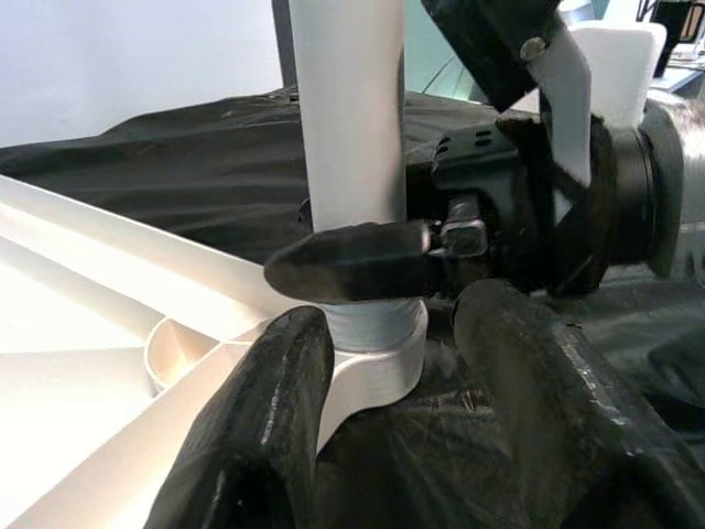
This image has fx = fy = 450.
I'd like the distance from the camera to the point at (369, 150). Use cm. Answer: Somewhere near 12.8 cm.
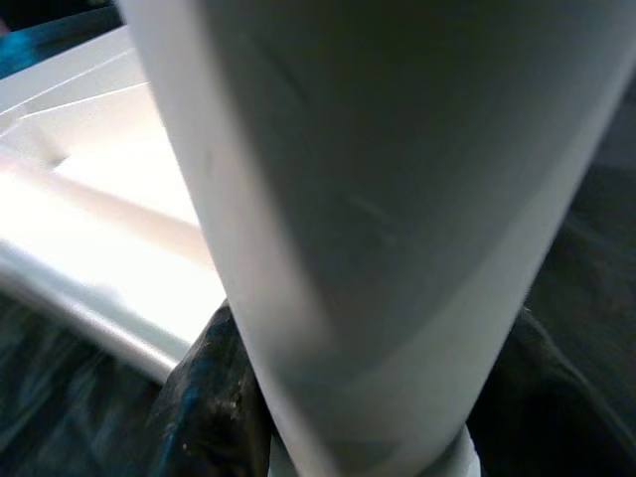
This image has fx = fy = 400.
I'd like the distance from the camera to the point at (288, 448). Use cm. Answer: Somewhere near 6.7 cm.
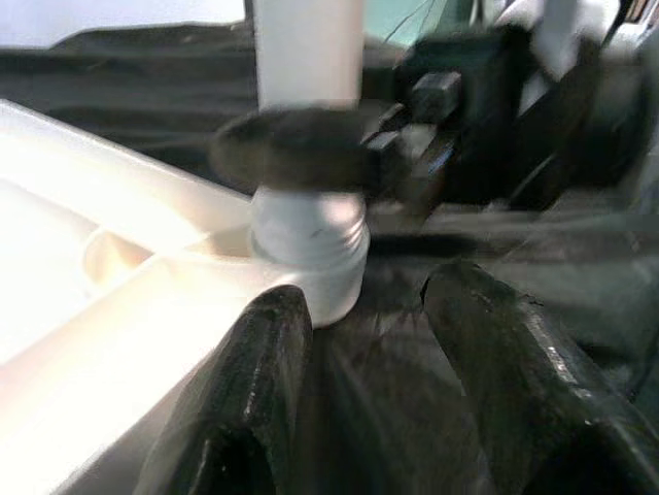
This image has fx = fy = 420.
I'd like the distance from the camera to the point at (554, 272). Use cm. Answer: Somewhere near 19.8 cm.
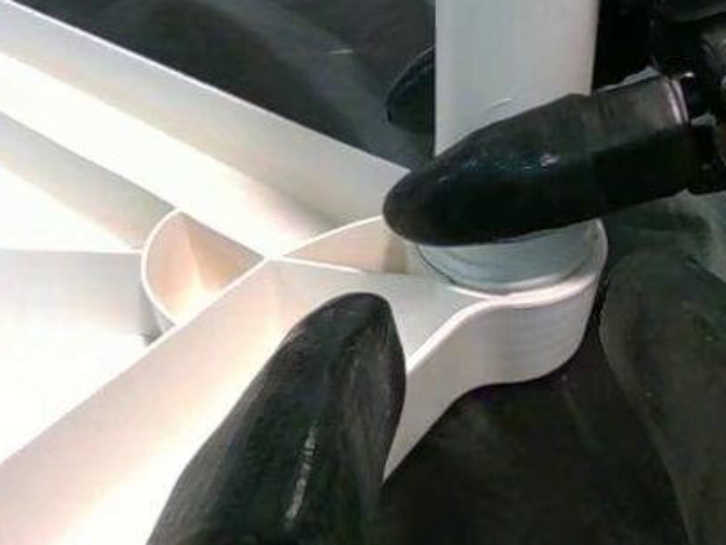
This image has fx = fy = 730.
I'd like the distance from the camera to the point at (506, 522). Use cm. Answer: Somewhere near 14.6 cm.
